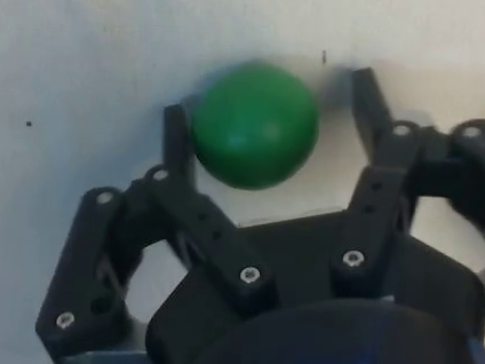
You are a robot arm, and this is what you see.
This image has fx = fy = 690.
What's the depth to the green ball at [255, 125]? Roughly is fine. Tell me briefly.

The green ball at [255, 125] has a depth from the camera of 22 centimetres.

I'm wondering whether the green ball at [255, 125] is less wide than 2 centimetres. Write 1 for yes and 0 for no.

0

